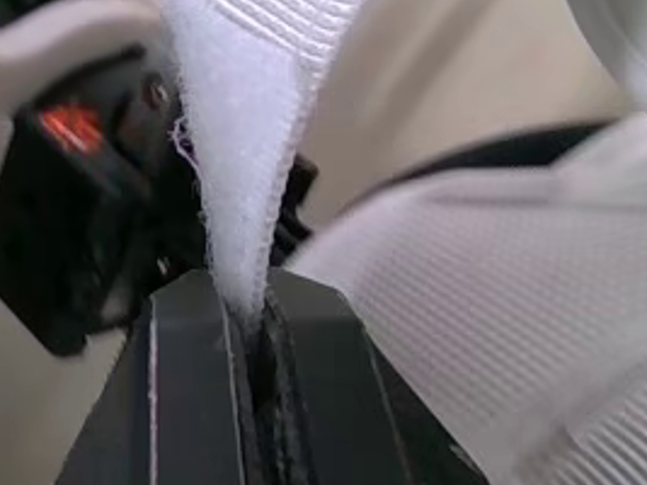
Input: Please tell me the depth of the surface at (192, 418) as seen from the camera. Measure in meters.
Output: about 0.068 m
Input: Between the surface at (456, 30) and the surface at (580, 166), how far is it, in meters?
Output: about 0.074 m
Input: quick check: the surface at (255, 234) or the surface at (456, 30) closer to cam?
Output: the surface at (255, 234)
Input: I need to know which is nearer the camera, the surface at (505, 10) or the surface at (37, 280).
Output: the surface at (37, 280)
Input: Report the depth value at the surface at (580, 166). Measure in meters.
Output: about 0.165 m
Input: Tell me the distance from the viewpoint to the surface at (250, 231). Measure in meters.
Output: about 0.084 m
